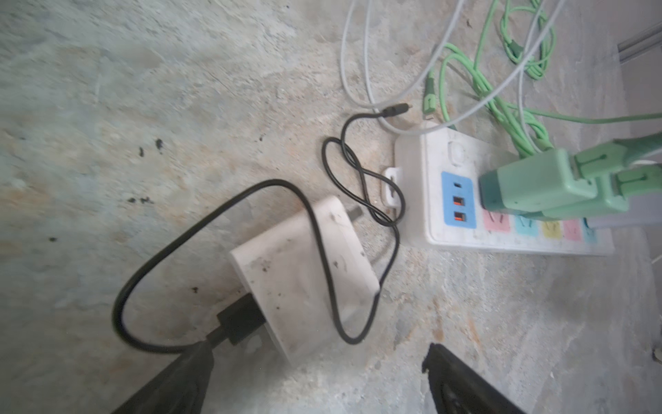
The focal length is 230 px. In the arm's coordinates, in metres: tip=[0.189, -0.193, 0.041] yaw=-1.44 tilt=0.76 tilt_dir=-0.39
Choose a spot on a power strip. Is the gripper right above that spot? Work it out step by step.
Power strip: at (442, 160)
Where the gripper would land: (310, 347)
Error right in the picture ≈ 0.096 m
Error up in the picture ≈ 0.097 m
Picture right, in the arm's axes = (cos(yaw), sin(yaw)) = (cos(-1.44), sin(-1.44)) = (0.130, -0.991)
Picture up, in the arm's axes = (-sin(yaw), cos(yaw)) = (0.991, 0.130)
Move = error right × picture right + error up × picture up = 0.096 × (0.130, -0.991) + 0.097 × (0.991, 0.130) = (0.109, -0.083) m
Target = tip + move = (0.189, -0.193) + (0.109, -0.083) = (0.298, -0.276) m
Distance to move = √(0.109² + (-0.083)²) = 0.137 m
Lined up (within 0.02 m)? 0.137 ≥ 0.02, so no
